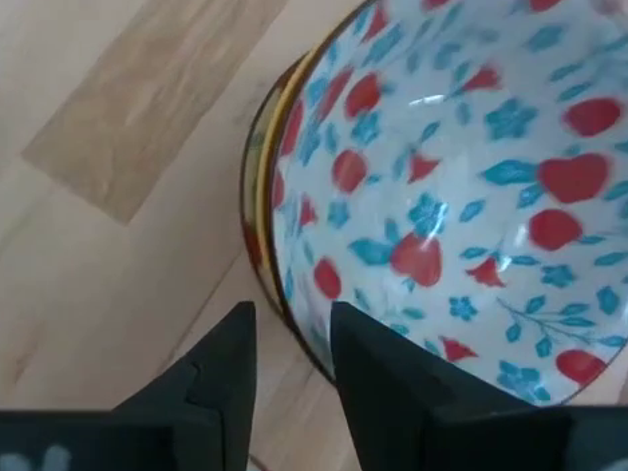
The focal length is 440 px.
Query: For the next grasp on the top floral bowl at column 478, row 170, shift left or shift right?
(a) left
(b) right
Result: b
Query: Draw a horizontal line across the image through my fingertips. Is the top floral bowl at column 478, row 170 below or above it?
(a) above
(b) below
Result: a
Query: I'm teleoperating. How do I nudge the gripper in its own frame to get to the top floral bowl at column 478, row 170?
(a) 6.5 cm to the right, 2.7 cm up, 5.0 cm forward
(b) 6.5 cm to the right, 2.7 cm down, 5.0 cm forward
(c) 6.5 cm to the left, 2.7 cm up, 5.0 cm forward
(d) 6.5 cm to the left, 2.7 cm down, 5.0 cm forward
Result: a
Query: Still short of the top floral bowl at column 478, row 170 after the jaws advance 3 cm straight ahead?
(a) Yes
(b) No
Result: a
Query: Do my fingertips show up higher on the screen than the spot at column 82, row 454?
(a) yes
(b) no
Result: a
